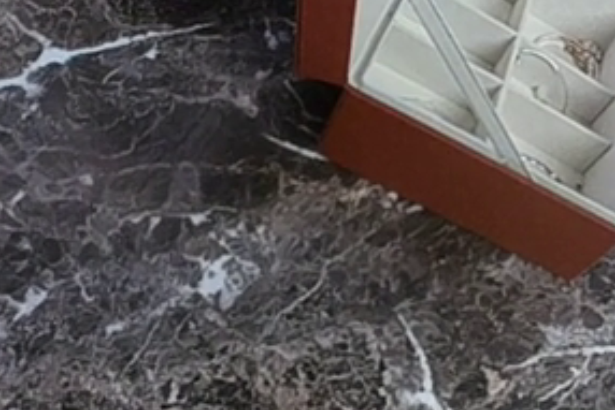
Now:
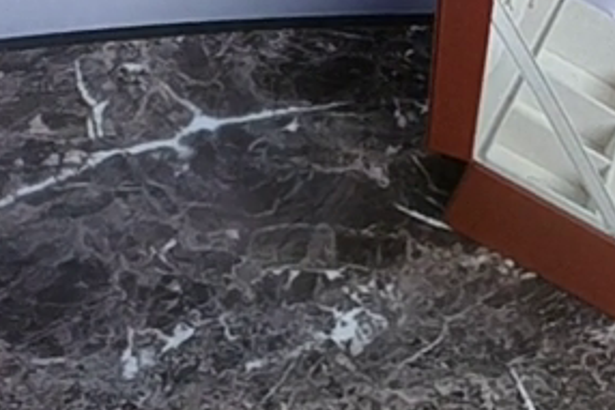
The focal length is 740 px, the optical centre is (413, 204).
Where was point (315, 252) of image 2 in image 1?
[177, 194]
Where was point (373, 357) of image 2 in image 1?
[245, 310]
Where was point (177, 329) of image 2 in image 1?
[29, 293]
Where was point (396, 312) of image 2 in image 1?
[269, 257]
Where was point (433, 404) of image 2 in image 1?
[314, 359]
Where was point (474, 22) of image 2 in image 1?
out of view
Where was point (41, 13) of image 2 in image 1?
out of view
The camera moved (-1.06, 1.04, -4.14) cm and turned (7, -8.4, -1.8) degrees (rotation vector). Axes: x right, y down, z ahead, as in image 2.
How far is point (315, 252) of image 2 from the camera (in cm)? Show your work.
In image 1: (177, 194)
Lens distortion: too large to triangulate
Depth ≈ 41.7 cm
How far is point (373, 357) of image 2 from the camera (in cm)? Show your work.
In image 1: (245, 310)
Lens distortion: small
With the camera's turn undone = (245, 310) rotated by (-7, 8.4, 1.8) degrees = (349, 397)
Shift in y = 397 − 357 = 40 px
Pixels from centre = 397 − 204 = 193 px
Depth = (focal length × move down − pixels from centre × move ahead) ÷ shift = (740 × 1.04 − 193 × (-4.14)) ÷ 40 = (769.6 − (-799.02)) ÷ 40 = 1568.62 ÷ 40 = 39.2 cm
